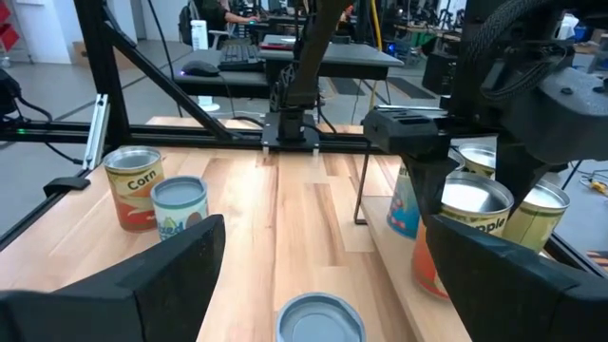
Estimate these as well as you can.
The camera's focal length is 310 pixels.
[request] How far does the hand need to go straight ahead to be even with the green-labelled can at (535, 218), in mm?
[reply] 151
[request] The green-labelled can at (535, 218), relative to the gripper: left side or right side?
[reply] right
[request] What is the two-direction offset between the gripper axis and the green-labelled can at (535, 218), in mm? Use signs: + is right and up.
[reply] (203, -83)
